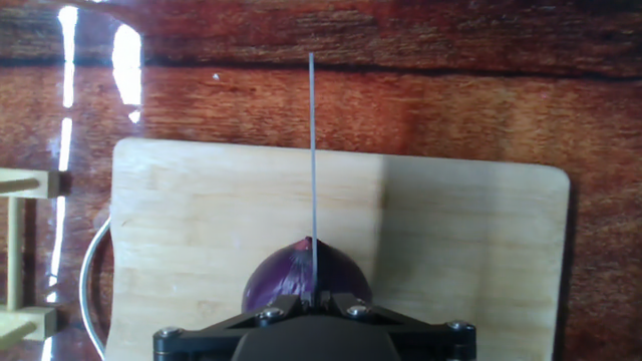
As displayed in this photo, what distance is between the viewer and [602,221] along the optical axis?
34.3cm

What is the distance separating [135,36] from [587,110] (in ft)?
1.142

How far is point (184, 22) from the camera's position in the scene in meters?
0.352

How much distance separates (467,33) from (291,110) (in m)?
0.145

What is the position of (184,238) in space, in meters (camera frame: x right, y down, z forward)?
(-0.105, 0.047, 0.341)

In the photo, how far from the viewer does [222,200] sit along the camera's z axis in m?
0.338

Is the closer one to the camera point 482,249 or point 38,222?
point 482,249

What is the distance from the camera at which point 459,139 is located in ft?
1.132

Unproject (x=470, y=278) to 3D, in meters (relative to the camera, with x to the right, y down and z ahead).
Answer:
(0.107, 0.075, 0.332)

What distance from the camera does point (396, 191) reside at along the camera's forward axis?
0.332 metres

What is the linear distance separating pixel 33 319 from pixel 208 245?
0.151m

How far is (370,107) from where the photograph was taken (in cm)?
34.8

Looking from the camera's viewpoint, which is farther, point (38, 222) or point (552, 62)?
point (38, 222)

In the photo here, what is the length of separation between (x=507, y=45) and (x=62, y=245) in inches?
14.92

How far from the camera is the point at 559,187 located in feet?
1.071

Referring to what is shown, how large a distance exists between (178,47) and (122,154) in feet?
0.304

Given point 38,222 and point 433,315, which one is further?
point 38,222

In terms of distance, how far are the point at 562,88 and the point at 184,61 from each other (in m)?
0.288

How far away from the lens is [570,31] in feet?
1.112

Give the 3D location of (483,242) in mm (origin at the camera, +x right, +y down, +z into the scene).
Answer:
(116, 48, 330)

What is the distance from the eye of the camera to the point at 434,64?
1.129 feet
